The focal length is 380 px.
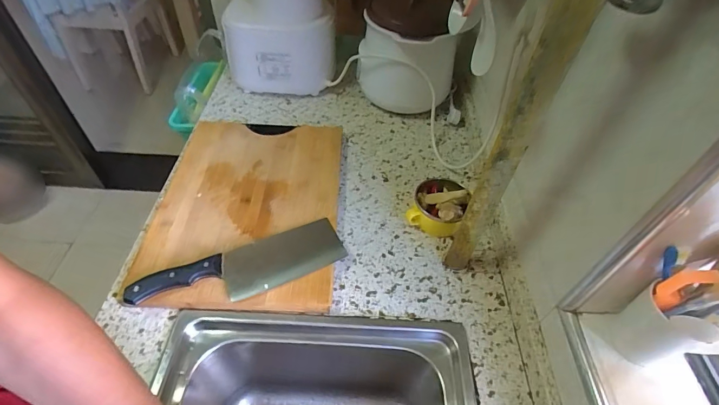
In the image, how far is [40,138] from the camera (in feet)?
4.796

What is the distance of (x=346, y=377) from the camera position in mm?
615

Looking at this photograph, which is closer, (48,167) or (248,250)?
(248,250)

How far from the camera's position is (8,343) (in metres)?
0.282

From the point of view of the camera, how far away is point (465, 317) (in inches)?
21.30

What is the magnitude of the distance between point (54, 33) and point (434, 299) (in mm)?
2244

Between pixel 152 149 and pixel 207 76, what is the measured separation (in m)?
1.008

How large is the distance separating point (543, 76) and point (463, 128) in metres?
0.513

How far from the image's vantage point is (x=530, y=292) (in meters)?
0.524

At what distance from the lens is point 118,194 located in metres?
1.646

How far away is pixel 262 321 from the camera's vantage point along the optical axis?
522mm

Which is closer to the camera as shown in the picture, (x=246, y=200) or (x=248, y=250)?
(x=246, y=200)

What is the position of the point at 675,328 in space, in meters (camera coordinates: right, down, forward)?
(0.281, 0.112, 0.335)

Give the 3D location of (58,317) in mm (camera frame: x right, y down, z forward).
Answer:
(-242, 92, 303)

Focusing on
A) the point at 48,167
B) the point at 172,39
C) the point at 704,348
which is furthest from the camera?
the point at 172,39

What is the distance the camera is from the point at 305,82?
851 millimetres

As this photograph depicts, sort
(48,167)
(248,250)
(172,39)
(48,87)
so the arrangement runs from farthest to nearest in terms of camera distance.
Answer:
(172,39), (48,167), (48,87), (248,250)

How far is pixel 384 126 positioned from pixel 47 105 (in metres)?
1.317

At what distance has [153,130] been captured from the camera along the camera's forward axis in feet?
6.446

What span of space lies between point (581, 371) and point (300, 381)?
16.56 inches

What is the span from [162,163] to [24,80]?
24.10 inches

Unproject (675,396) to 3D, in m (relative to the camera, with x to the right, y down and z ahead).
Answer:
(0.315, 0.193, 0.375)
